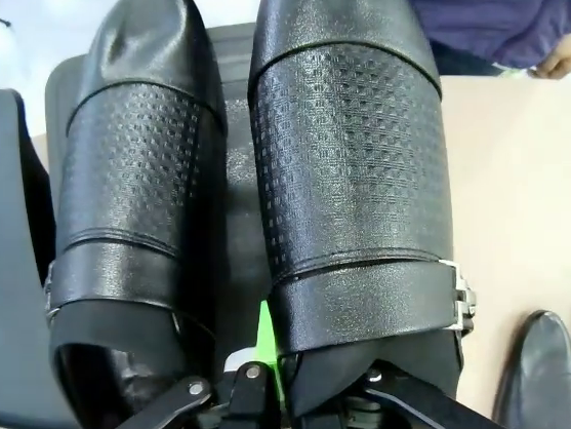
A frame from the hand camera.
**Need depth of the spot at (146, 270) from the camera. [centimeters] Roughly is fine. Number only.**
12

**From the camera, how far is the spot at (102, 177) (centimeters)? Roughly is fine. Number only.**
14

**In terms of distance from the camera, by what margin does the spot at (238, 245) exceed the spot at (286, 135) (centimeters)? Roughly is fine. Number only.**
9

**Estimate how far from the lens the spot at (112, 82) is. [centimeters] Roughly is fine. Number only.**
15

